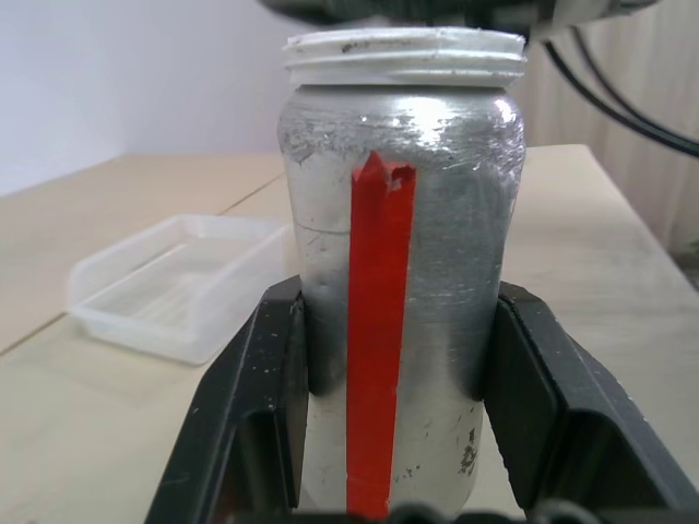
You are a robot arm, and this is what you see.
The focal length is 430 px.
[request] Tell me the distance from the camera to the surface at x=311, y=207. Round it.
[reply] 7 cm
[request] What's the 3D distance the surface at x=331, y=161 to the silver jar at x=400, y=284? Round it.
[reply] 2 cm
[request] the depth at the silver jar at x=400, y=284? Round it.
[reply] 7 cm
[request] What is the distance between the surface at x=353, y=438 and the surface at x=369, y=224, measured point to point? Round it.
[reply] 4 cm
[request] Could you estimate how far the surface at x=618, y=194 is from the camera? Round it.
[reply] 40 cm
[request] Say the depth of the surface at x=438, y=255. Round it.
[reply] 7 cm
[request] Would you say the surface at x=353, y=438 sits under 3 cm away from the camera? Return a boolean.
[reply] False
